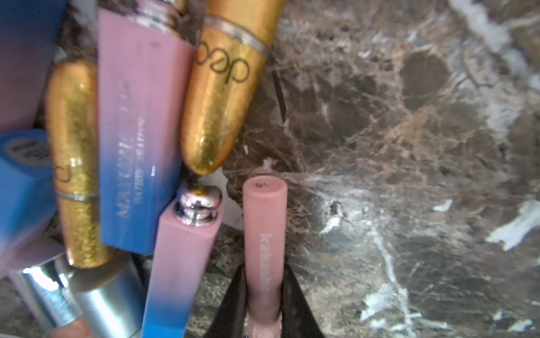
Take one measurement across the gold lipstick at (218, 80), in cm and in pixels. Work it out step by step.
Real size: about 1.8 cm
Edge pixels: (191, 72), (254, 91)
Apparent size = sqrt((254 - 191)^2 + (91 - 72)^2) = 66 px
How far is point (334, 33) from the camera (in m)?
0.061
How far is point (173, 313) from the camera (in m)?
0.080
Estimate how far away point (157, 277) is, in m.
0.073
